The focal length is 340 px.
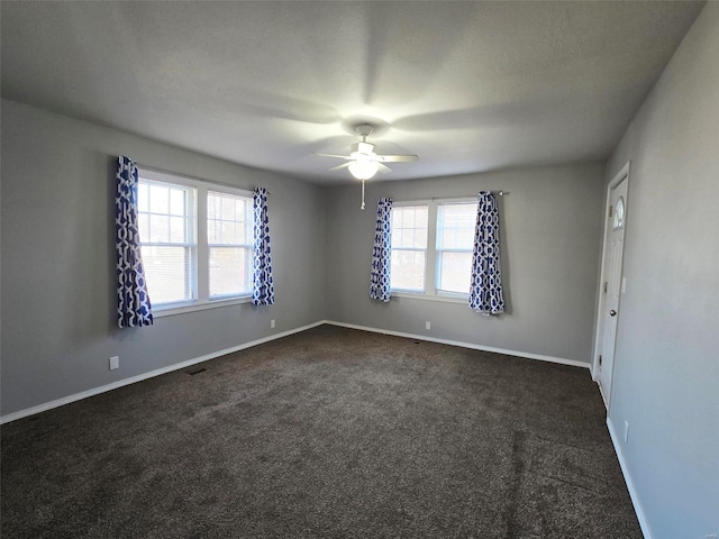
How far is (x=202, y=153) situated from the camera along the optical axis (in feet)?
13.0

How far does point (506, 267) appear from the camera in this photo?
4.63m

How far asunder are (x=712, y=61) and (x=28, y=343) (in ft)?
15.2

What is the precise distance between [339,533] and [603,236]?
3.91m

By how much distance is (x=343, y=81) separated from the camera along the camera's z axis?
7.10 ft

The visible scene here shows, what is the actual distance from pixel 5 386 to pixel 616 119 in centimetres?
533

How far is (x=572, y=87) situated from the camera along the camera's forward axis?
2189 millimetres

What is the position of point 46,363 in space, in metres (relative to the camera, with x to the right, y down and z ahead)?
(-2.69, 0.81, 2.89)

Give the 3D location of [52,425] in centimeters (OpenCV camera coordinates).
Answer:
(-243, 123, 266)

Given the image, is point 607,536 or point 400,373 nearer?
point 607,536

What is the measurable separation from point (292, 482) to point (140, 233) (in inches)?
115

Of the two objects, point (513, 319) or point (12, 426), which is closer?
point (12, 426)

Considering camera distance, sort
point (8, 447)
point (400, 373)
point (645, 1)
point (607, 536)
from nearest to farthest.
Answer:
point (645, 1) < point (607, 536) < point (8, 447) < point (400, 373)

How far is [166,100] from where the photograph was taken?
2.54m

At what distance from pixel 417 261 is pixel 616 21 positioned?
3.99m

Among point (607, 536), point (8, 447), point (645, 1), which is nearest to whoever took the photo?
point (645, 1)

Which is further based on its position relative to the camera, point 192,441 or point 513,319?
point 513,319

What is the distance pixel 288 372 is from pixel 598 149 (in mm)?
4161

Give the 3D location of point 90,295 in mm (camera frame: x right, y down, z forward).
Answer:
(-2531, 248, 3156)

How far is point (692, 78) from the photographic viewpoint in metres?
1.56

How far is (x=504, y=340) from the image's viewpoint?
15.3 feet

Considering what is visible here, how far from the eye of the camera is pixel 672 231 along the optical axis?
5.55 feet

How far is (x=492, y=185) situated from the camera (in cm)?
467
